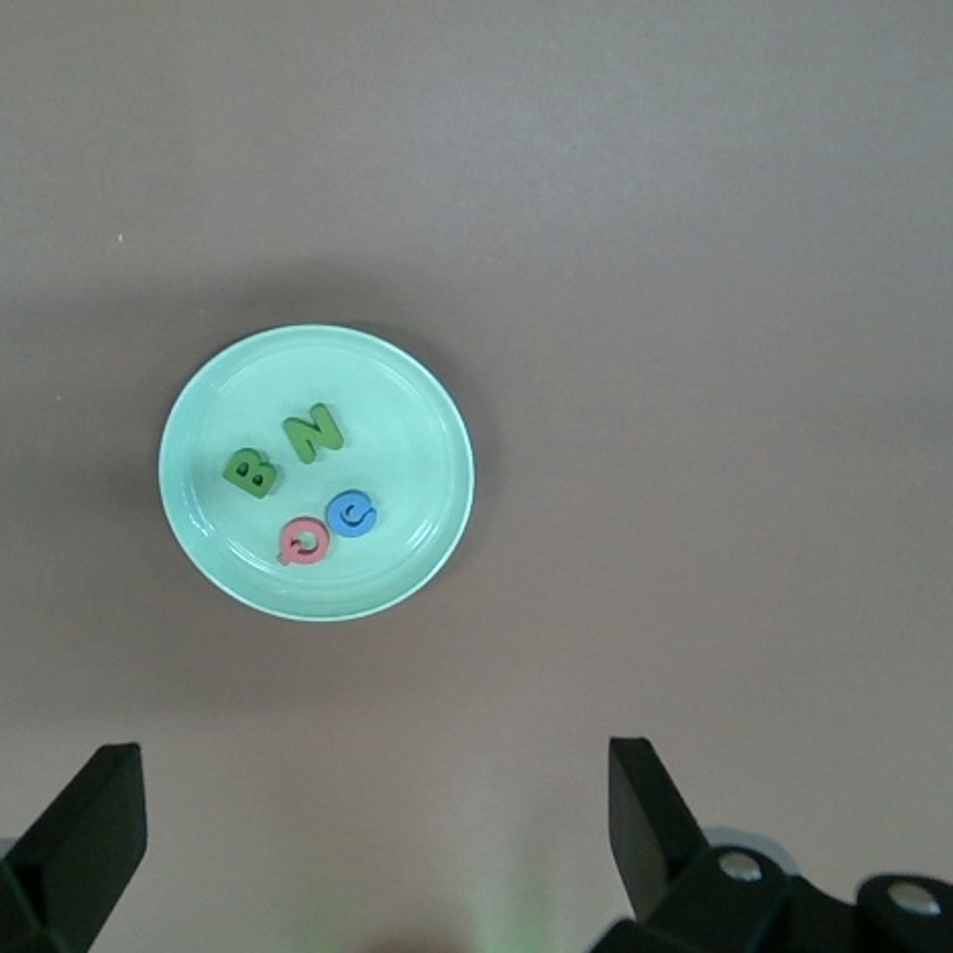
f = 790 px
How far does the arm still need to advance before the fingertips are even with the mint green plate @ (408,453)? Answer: Close to 35.8 centimetres.
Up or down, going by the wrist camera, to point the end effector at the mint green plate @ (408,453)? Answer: The gripper should go up.
